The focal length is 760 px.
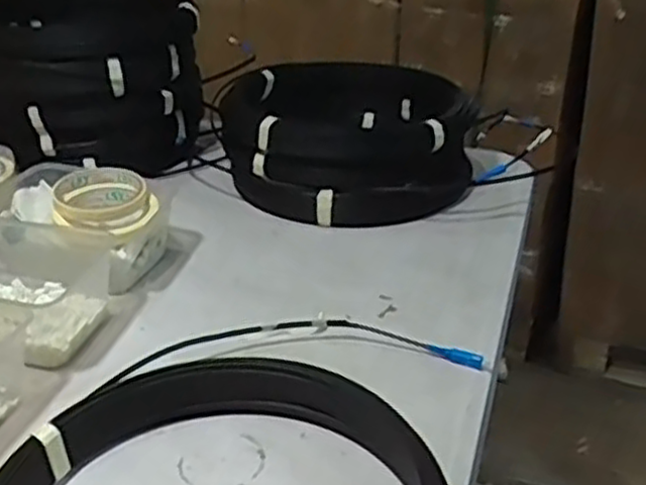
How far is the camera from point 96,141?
0.870 metres

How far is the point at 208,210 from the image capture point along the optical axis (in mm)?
848

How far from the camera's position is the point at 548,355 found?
5.849 feet

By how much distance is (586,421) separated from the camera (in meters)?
1.581

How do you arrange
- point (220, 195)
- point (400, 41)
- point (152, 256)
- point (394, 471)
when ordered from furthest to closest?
point (400, 41), point (220, 195), point (152, 256), point (394, 471)

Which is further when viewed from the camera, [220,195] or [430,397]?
[220,195]

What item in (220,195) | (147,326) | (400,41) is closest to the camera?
(147,326)

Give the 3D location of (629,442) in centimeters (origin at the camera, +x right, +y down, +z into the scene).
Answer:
(61.0, 39.7, 153.8)

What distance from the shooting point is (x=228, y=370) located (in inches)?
21.56

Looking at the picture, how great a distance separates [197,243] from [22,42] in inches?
11.25

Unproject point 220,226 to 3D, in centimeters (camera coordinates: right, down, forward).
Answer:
(-11.0, -1.7, 81.4)

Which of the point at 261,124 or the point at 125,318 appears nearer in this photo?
the point at 125,318

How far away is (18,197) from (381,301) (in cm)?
36.9

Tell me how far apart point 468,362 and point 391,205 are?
246 mm

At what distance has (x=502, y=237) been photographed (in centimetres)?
81.2

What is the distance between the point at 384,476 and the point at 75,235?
0.354 metres

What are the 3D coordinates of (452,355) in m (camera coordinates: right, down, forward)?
(0.103, 0.089, 0.610)

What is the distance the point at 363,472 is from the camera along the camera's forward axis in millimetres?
514

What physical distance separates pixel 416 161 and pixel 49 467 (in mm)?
476

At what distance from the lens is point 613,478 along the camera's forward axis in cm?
147.1

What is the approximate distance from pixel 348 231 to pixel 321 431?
11.89 inches

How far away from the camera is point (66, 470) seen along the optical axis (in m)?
0.502

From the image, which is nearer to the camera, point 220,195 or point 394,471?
point 394,471
